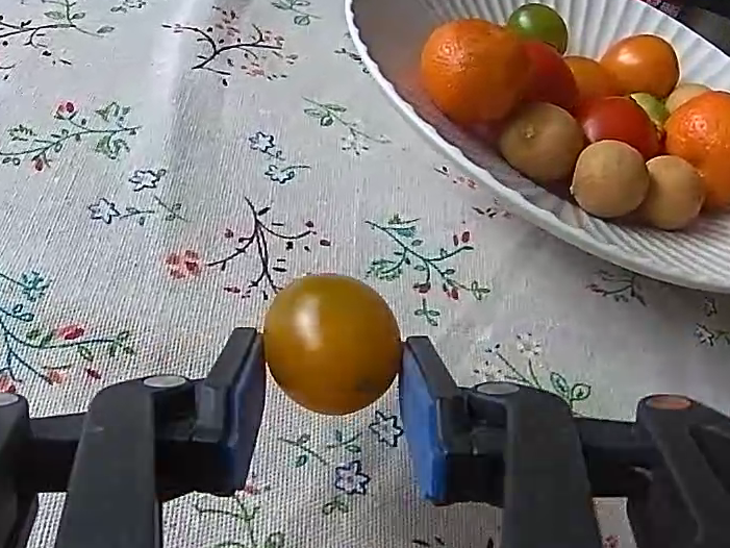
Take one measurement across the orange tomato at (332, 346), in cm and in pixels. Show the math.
True span ≈ 2.8 cm
Edge pixels: (332, 273), (332, 415)
Apparent span = 415 − 273 = 142 px
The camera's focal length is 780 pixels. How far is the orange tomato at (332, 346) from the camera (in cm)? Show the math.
Depth = focal length × true span ÷ apparent span = 780 × 2.8 ÷ 142 = 15.4 cm
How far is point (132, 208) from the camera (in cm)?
21.9
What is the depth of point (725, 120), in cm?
25.1
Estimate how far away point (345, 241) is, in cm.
23.6
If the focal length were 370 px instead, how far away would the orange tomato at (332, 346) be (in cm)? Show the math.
Depth = focal length × true span ÷ apparent span = 370 × 2.8 ÷ 142 = 7.3 cm
